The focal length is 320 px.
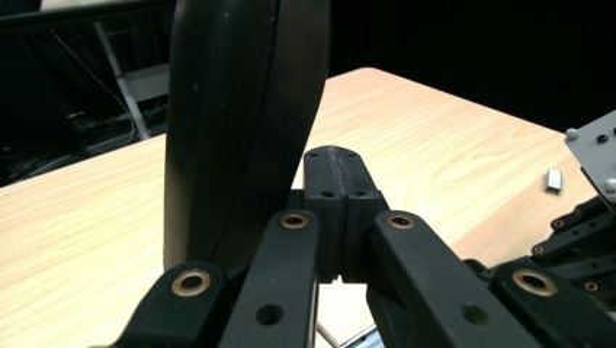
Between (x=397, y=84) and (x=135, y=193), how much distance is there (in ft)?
1.575

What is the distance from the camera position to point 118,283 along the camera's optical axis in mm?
286

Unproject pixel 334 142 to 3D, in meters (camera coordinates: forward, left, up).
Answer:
(0.451, -0.038, 0.045)

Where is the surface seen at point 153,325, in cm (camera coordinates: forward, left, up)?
(4.8, 2.4, -2.3)

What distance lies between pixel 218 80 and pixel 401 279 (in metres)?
0.056

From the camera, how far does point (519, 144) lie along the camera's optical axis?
418mm

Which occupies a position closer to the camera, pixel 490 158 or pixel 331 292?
pixel 331 292

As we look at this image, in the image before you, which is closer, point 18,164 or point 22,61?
point 22,61

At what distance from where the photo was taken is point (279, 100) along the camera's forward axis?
0.073 metres

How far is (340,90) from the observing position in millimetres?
594

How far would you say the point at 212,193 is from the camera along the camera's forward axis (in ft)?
0.263

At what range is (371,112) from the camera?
518 mm

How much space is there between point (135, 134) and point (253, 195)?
1.893 metres

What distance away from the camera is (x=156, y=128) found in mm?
1793

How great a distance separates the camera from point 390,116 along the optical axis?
0.502 metres

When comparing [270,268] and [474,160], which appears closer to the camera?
[270,268]

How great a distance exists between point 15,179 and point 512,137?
1.877 meters

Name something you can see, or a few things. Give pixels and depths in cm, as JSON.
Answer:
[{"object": "small metal staple strip", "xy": [554, 179], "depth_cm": 34.6}]
